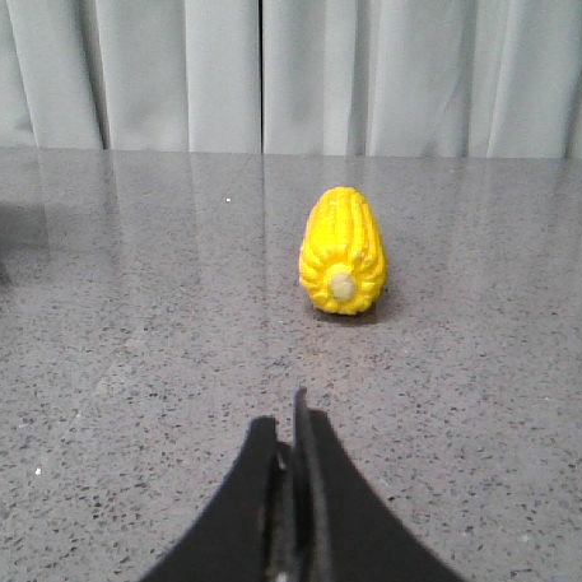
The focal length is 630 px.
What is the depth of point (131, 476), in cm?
24.0
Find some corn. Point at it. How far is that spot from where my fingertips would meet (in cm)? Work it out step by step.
Where the fingertips would meet: at (294, 462), depth: about 11.7 cm
Corn: at (343, 261), depth: about 33.9 cm
Forward = object depth - fingertip depth = 33.9 - 11.7 = 22.2 cm
Right of the fingertips: about 3.2 cm
Down from the fingertips: about -4.8 cm
Distance = sqrt(forward^2 + right^2 + down^2) = sqrt(22.2^2 + 3.2^2 + (-4.8)^2) = 22.9 cm
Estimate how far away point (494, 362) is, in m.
0.32
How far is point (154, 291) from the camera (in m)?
0.40
